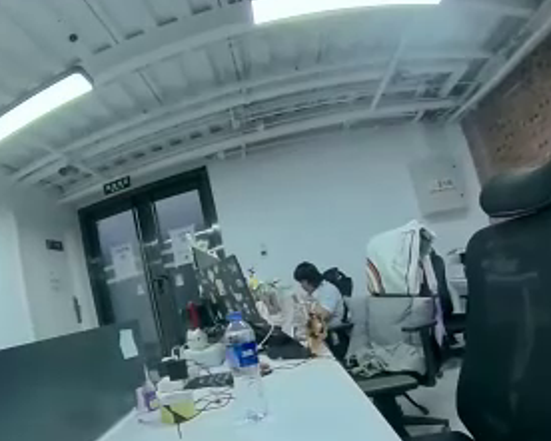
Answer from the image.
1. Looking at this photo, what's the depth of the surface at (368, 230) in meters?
3.41 m from the camera.
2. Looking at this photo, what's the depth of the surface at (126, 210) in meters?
3.81 m from the camera.
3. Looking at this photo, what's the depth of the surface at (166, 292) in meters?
3.57 m from the camera.
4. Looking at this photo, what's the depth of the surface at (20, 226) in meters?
2.50 m from the camera.
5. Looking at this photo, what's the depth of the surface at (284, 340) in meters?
1.02 m from the camera.
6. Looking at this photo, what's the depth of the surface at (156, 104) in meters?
2.70 m from the camera.
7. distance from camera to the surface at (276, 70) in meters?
2.70 m.
